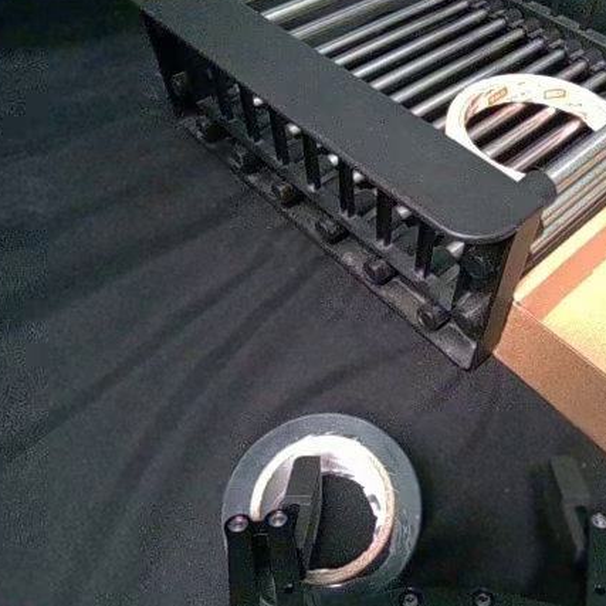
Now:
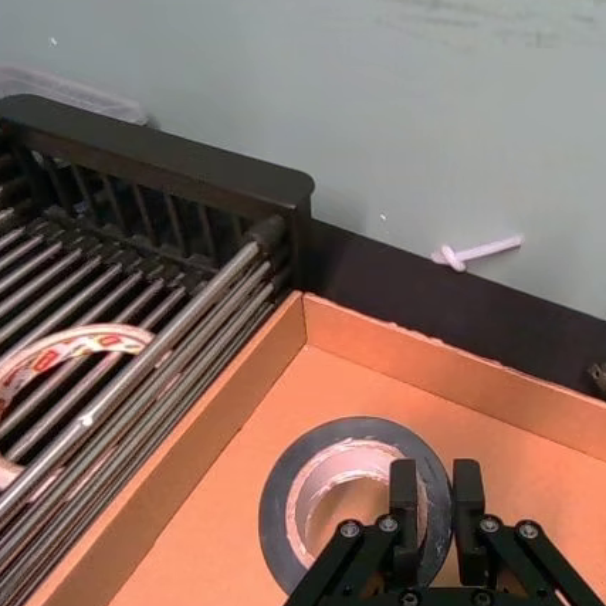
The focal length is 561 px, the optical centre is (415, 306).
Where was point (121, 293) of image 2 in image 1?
[548, 62]
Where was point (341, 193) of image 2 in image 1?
out of view
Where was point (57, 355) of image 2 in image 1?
[506, 94]
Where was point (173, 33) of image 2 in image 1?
out of view
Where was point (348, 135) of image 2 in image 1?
out of view
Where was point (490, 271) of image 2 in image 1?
out of view
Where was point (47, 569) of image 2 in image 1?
[560, 238]
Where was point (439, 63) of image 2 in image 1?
out of view
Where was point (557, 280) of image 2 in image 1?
out of view
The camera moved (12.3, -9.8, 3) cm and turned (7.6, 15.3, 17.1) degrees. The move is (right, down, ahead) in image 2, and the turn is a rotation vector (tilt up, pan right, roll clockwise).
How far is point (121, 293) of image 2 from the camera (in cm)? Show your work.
Same point in image 1: (548, 62)
Lens distortion: small
Without the rotation = (548, 62) rotated by (-7.6, -15.3, -17.1) degrees = (333, 143)
Shift in x = 333 - 121 = 212 px
Pixels from centre = 333 - 415 = -82 px
Depth = (focal length × move right - pixels from centre × move ahead) / shift = (561 × 12.3 - (-82) × 3) / 212 = (6900.3 - (-246)) / 212 = 7146.3 / 212 = 33.7 cm
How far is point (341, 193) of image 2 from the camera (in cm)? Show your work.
Same point in image 1: out of view, so can't triangulate
Estimated depth ≈ 40.1 cm
